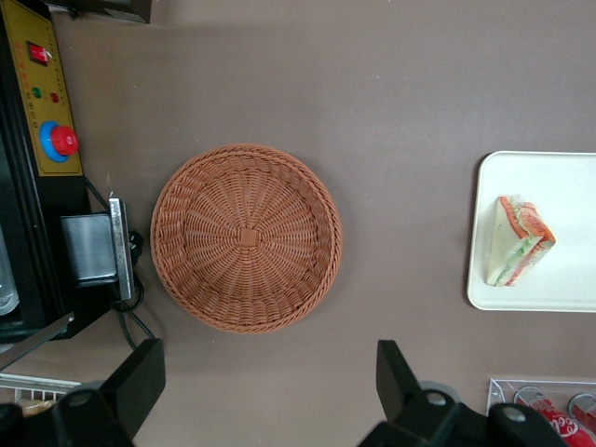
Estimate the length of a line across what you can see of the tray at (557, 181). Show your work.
Physical size: about 26.6 cm
Opposite edges: (531, 310), (535, 153)
Size in pixels = sqrt((535 - 531)^2 + (310 - 153)^2) = 157 px
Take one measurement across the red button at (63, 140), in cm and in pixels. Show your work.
Physical size: about 3.4 cm
Opposite edges: (53, 146), (74, 135)
Size in pixels = sqrt((74 - 53)^2 + (146 - 135)^2) = 24 px
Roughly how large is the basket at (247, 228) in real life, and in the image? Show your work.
Physical size: about 28.8 cm
Opposite edges: (151, 238), (341, 238)
Size in pixels = 341 - 151 = 190 px
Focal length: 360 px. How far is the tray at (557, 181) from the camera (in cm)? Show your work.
Distance = focal length * physical size / size in pixels = 360 * 26.6 / 157 = 61.0 cm
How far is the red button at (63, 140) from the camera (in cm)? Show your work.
Distance = focal length * physical size / size in pixels = 360 * 3.4 / 24 = 51.0 cm
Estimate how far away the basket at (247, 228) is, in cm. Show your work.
Distance = focal length * physical size / size in pixels = 360 * 28.8 / 190 = 54.6 cm
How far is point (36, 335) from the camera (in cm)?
44.5
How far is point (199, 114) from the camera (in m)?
0.570
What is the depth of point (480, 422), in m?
0.100
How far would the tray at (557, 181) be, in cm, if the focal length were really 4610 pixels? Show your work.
Distance = focal length * physical size / size in pixels = 4610 * 26.6 / 157 = 781.1 cm
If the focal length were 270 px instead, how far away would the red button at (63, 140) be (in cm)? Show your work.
Distance = focal length * physical size / size in pixels = 270 * 3.4 / 24 = 38.2 cm
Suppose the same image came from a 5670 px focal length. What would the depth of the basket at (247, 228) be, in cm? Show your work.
Distance = focal length * physical size / size in pixels = 5670 * 28.8 / 190 = 859.5 cm
